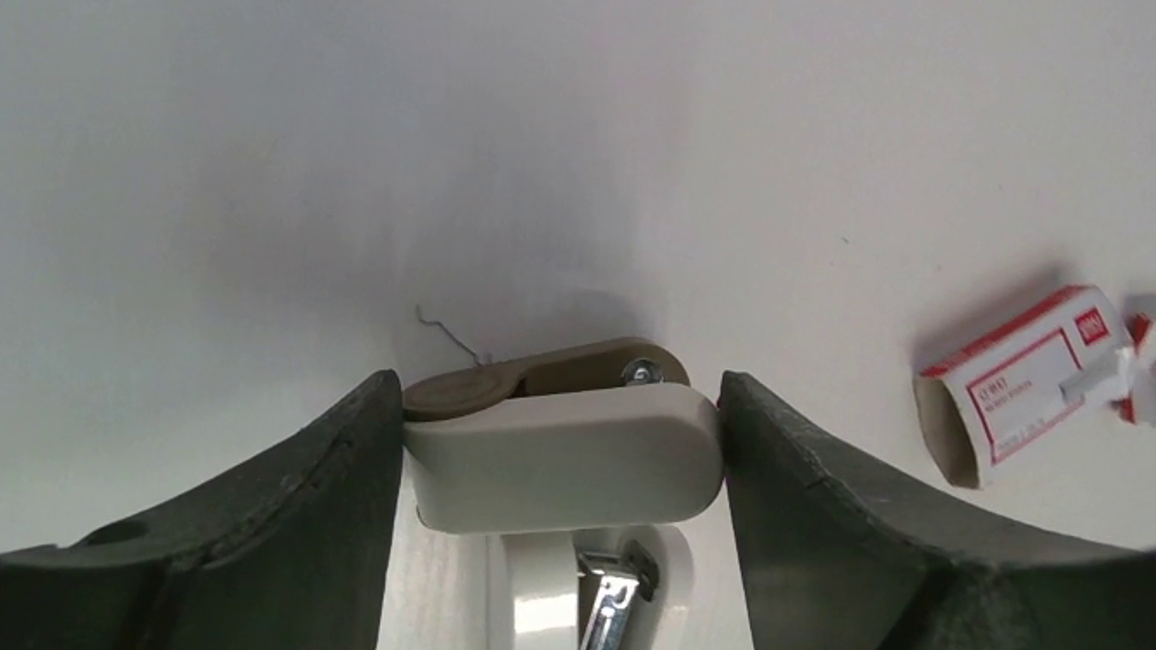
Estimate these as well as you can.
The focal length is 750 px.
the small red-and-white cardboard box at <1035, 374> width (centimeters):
3.5
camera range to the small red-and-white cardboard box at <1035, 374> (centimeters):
22.0
